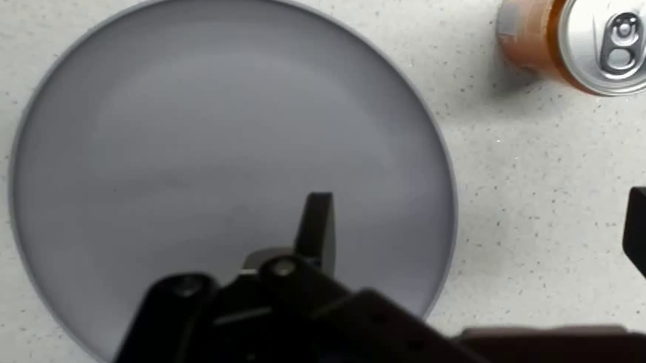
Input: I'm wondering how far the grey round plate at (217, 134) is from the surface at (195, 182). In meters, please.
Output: 0.034 meters.
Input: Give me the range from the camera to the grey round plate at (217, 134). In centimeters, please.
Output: 33.3 centimeters.
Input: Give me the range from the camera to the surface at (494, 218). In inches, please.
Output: 13.3 inches.
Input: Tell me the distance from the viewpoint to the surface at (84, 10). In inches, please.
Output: 12.7 inches.
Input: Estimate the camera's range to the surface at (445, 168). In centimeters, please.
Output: 31.9 centimeters.
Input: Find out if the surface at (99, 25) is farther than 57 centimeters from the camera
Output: No.
